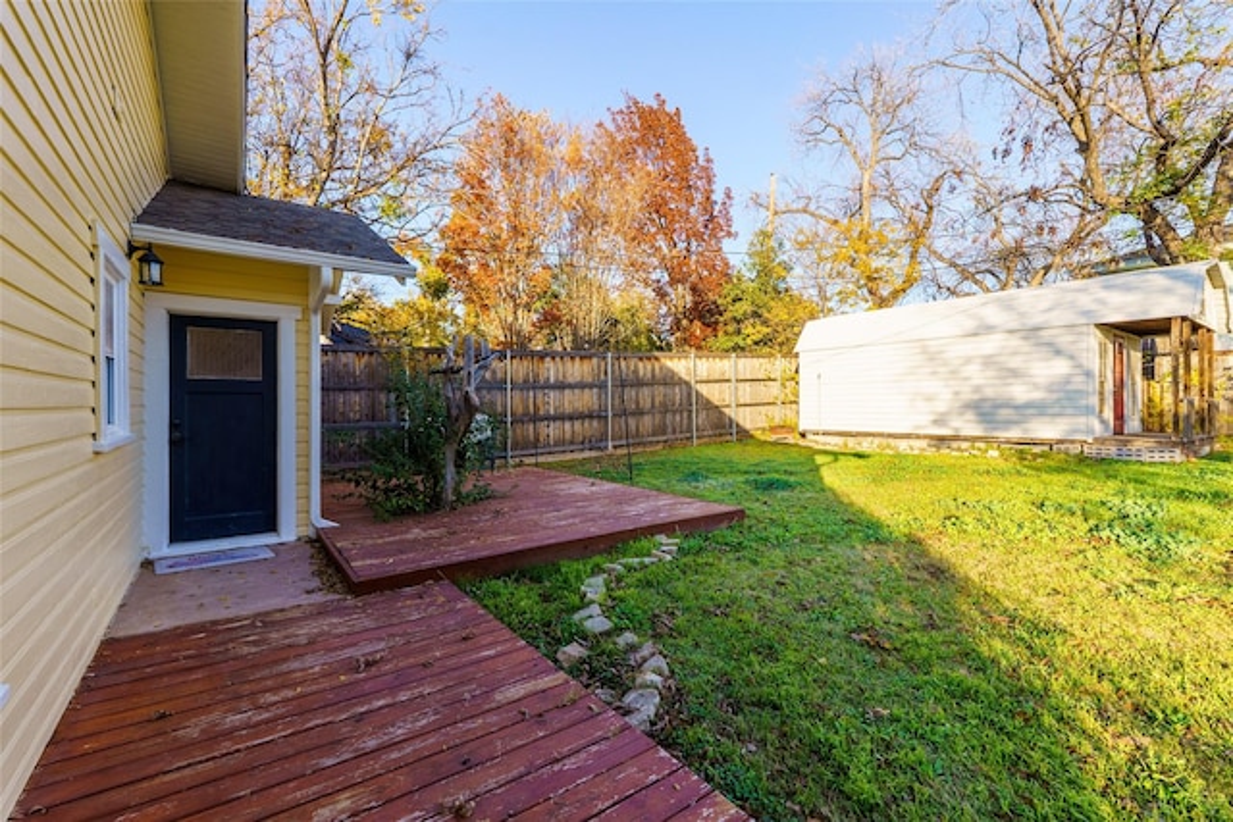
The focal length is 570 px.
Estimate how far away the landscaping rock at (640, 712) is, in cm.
231.6
